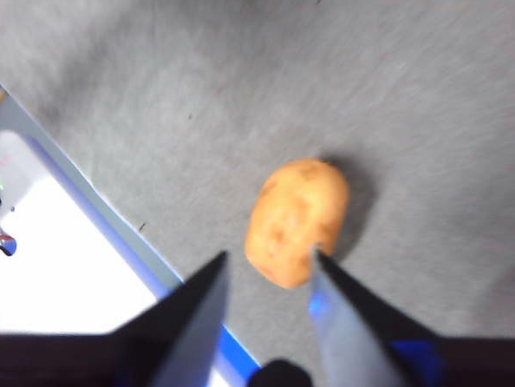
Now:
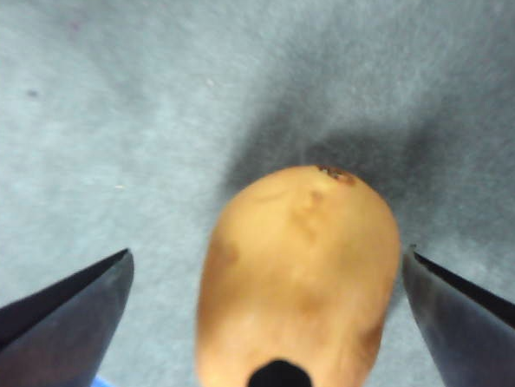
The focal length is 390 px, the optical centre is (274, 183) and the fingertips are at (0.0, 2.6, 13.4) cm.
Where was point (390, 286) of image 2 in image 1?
[339, 211]
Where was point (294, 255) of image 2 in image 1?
[299, 184]
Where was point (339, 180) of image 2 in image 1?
[324, 163]
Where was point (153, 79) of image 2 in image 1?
[251, 119]
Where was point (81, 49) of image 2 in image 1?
[219, 101]
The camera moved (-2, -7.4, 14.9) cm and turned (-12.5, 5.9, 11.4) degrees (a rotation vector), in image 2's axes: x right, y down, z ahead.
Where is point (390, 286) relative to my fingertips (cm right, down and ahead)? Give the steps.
In image 1: (339, 211)
Lens distortion: small
Without the rotation = (339, 211) rotated by (12.5, -5.9, -11.4) degrees = (295, 117)
Shift in y = 117 - 286 = -169 px
Pixels from centre = 117 - 183 = -66 px
Depth = (focal length * move down - pixels from centre * move ahead) / shift = (390 * (-7.4) - (-66) * 14.9) / (-169) = (-2886 - (-983.4)) / (-169) = -1902.6 / (-169) = 11.3 cm
Right of the camera = (x - centre x) * depth / focal length = (390 - 274) * 11.3 / 390 = 3.4 cm
Down from the camera = (y - centre y) * depth / focal length = (286 - 183) * 11.3 / 390 = 3.0 cm
From the fingertips = (right, down, depth) - fingertips = (3.4, 3.0, 11.3) - (0.0, 2.6, 13.4) = (3.4, 0.4, -2.1) cm
Would the fingertips close on that exact spot? maybe
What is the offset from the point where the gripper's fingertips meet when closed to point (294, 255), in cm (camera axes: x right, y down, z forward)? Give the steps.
In image 1: (299, 184)
Lens distortion: small
Without the rotation = (299, 184) rotated by (12.5, -5.9, -11.4) degrees = (250, 97)
Shift in y = 97 - 255 = -158 px
Pixels from centre = 97 - 183 = -86 px
Depth = (focal length * move down - pixels from centre * move ahead) / shift = (390 * (-7.4) - (-86) * 14.9) / (-158) = (-2886 - (-1281.4)) / (-158) = -1604.6 / (-158) = 10.2 cm
Right of the camera = (x - centre x) * depth / focal length = (294 - 274) * 10.2 / 390 = 0.5 cm
Down from the camera = (y - centre y) * depth / focal length = (255 - 183) * 10.2 / 390 = 1.9 cm
From the fingertips = (right, down, depth) - fingertips = (0.5, 1.9, 10.2) - (0.0, 2.6, 13.4) = (0.5, -0.7, -3.2) cm
Would the fingertips close on that exact spot? no
